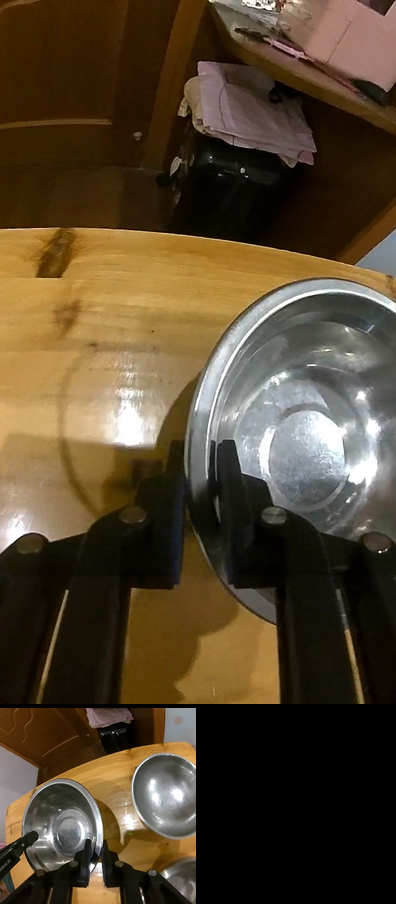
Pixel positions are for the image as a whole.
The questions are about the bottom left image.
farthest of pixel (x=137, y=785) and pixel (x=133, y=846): pixel (x=133, y=846)
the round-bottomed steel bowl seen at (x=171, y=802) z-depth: 5 inches
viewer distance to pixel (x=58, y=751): 45 inches
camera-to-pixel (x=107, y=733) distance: 24 inches
